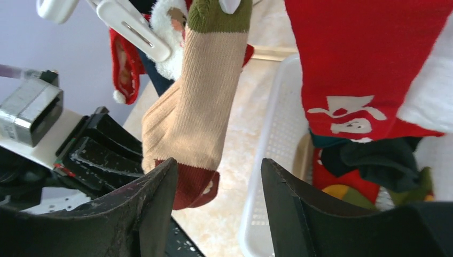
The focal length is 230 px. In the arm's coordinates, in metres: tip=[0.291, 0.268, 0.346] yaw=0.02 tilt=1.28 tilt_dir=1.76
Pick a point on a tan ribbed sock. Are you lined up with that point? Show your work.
Tan ribbed sock: pixel (190, 142)
Where the gripper would land, going straight down: (310, 198)
Error right in the picture: about -0.022 m
Error up in the picture: about 0.015 m
Picture right, in the arm's axes = (cos(yaw), sin(yaw)) = (cos(0.02), sin(0.02)) = (1.000, 0.020)
Picture up, in the arm's axes = (-sin(yaw), cos(yaw)) = (-0.020, 1.000)
Move = error right * picture right + error up * picture up = -0.022 * (1.000, 0.020) + 0.015 * (-0.020, 1.000) = (-0.022, 0.015) m
Goal = tip + move = (0.291, 0.268) + (-0.022, 0.015) = (0.269, 0.283) m
Length of the move = sqrt((-0.022)^2 + 0.015^2) = 0.027 m
Lined up (within 0.02 m)? 0.027 >= 0.02, so no
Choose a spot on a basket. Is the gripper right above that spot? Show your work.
Basket: pixel (285, 127)
Where the gripper would land, going straight down: (310, 198)
Error right in the picture: about -0.019 m
Error up in the picture: about 0.122 m
Picture right, in the arm's axes = (cos(yaw), sin(yaw)) = (cos(0.02), sin(0.02)) = (1.000, 0.020)
Picture up, in the arm's axes = (-sin(yaw), cos(yaw)) = (-0.020, 1.000)
Move = error right * picture right + error up * picture up = -0.019 * (1.000, 0.020) + 0.122 * (-0.020, 1.000) = (-0.021, 0.122) m
Goal = tip + move = (0.291, 0.268) + (-0.021, 0.122) = (0.270, 0.390) m
Length of the move = sqrt((-0.021)^2 + 0.122^2) = 0.124 m
Lined up (within 0.02 m)? 0.124 >= 0.02, so no
